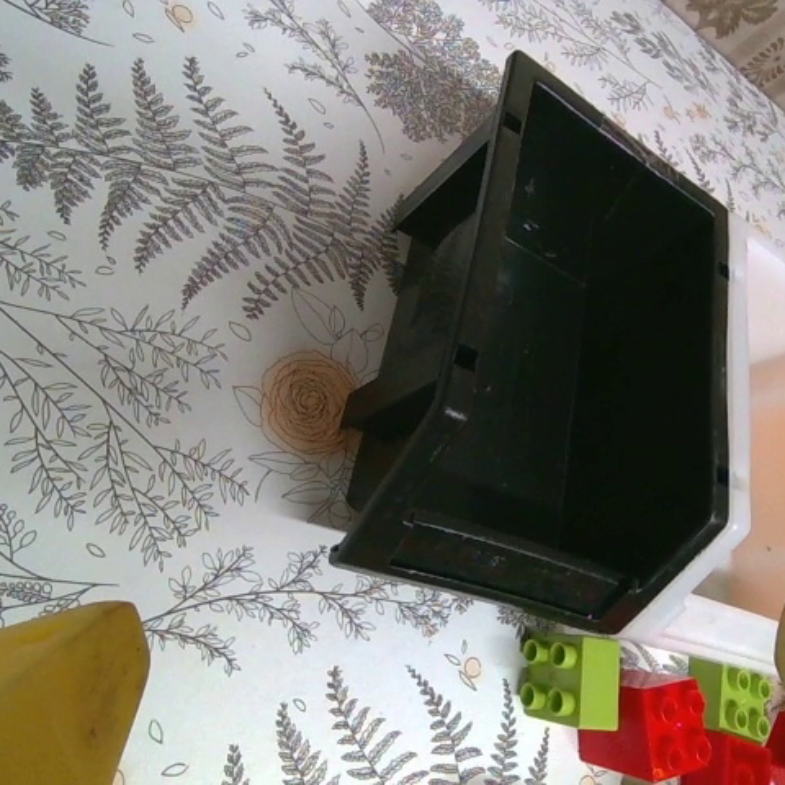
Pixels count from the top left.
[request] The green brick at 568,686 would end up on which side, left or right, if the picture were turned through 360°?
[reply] right
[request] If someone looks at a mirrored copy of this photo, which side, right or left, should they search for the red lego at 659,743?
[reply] left
